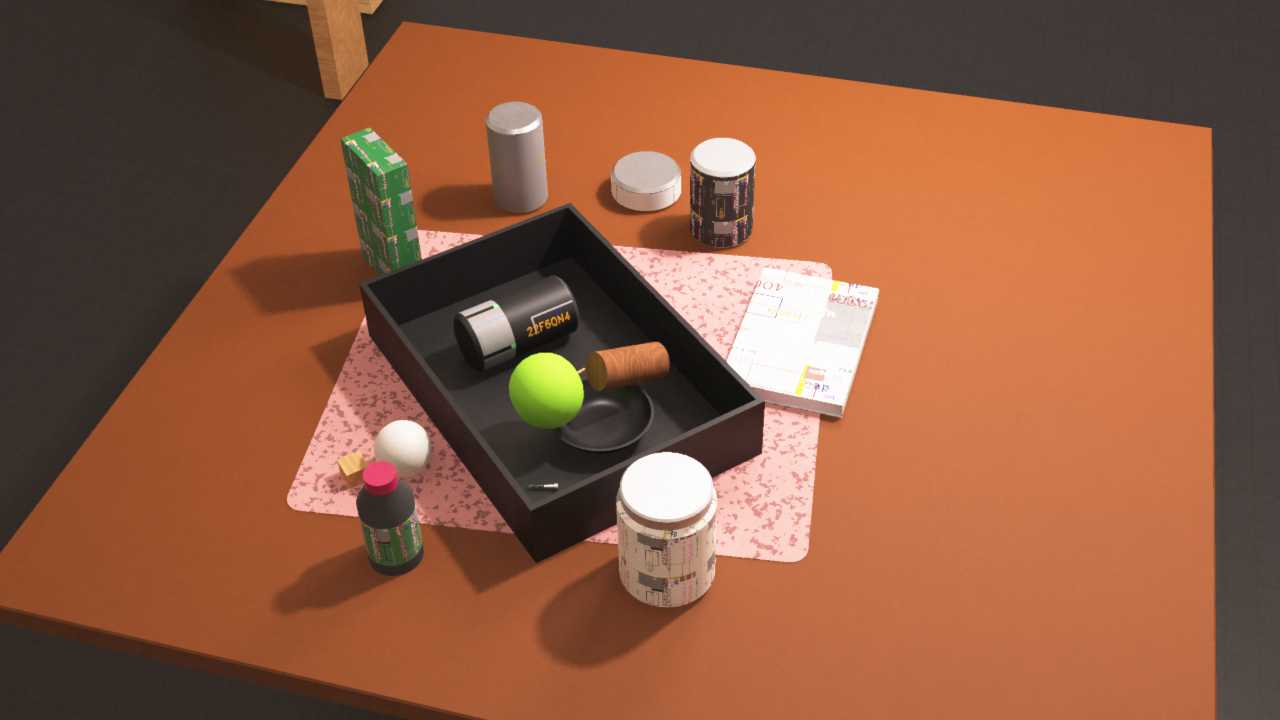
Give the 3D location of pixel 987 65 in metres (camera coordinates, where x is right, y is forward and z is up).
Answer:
(0.738, 3.124, 0.625)

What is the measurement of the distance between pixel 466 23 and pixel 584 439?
79.10 inches

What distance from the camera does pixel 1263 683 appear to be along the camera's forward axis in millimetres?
1989

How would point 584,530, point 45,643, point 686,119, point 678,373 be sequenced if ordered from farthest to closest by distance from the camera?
point 45,643, point 686,119, point 678,373, point 584,530

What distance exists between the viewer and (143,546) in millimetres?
1409

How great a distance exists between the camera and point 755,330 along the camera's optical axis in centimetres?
158.9

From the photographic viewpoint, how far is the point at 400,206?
1599mm

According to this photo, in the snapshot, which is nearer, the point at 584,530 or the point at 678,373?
the point at 584,530

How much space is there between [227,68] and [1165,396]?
7.471 ft

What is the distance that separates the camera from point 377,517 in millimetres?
1323

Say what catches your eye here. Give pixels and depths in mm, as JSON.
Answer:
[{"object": "block", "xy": [352, 469], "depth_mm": 1449}, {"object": "box", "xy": [381, 202], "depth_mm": 1581}]

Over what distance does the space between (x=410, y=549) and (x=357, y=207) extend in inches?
18.45

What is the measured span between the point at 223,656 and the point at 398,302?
1.486 feet

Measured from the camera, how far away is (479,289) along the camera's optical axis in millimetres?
1662

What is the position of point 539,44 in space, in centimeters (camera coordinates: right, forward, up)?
(-14.1, 206.1, 44.2)

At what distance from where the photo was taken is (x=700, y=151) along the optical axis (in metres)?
1.68

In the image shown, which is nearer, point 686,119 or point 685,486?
point 685,486

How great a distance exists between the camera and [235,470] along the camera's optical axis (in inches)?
58.23
